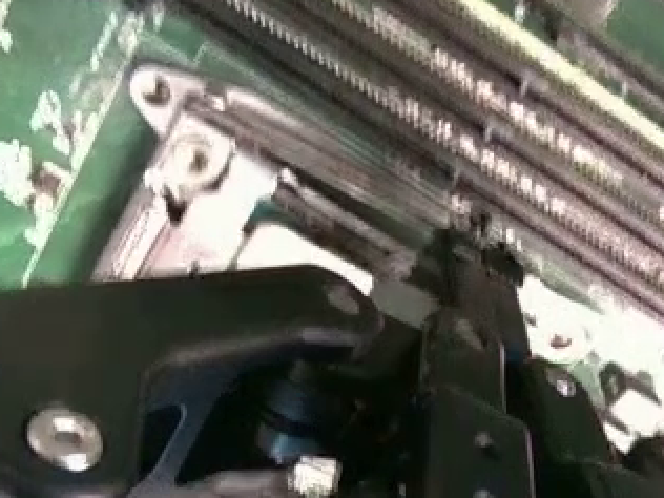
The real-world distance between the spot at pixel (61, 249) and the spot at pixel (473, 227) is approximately 9 cm.
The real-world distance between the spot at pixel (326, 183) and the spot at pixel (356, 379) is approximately 6 cm.
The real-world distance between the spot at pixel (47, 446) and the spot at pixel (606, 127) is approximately 11 cm.
